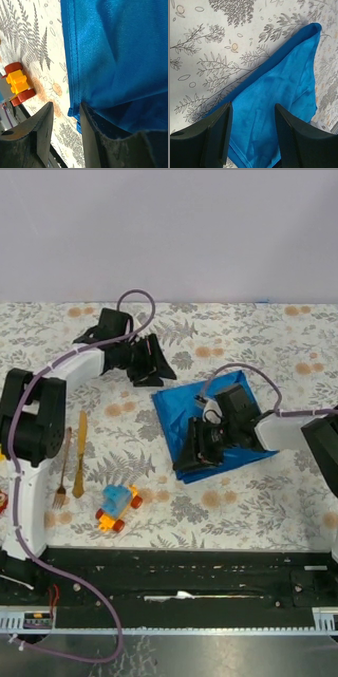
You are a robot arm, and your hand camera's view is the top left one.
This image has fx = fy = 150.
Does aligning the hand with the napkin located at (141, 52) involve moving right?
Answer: Yep.
